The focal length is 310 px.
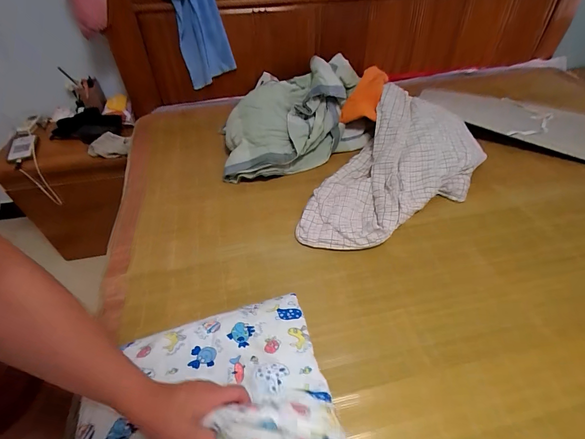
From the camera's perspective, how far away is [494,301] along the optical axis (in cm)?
58.5

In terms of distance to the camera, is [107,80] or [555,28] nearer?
[107,80]

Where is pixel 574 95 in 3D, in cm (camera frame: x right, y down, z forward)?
(98.1, -43.1, 108.2)

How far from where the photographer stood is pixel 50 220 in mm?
1028

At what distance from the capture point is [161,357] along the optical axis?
0.46 m

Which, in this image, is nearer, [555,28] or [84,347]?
[84,347]

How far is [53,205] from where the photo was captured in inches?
40.44

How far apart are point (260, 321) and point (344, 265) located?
23.5 cm

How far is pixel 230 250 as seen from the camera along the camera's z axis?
68.8cm

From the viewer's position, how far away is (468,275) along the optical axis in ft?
2.07

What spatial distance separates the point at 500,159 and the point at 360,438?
827mm

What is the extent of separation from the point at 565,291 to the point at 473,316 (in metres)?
0.20

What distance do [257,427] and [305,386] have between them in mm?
93

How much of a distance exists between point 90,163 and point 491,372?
4.085 ft

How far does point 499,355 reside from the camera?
0.52 metres

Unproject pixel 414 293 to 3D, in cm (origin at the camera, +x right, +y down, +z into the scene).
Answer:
(24.0, 14.6, 60.9)

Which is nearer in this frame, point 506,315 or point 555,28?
point 506,315

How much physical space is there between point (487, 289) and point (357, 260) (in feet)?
0.82

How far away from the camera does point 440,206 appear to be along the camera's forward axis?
76.5cm

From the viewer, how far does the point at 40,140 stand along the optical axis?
1125 millimetres

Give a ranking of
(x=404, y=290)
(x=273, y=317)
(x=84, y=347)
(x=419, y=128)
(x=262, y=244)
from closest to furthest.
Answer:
(x=84, y=347)
(x=273, y=317)
(x=404, y=290)
(x=262, y=244)
(x=419, y=128)

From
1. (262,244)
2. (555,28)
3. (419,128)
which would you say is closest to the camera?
(262,244)

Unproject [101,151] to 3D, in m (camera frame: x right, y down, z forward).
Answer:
(-0.633, -0.227, 1.031)
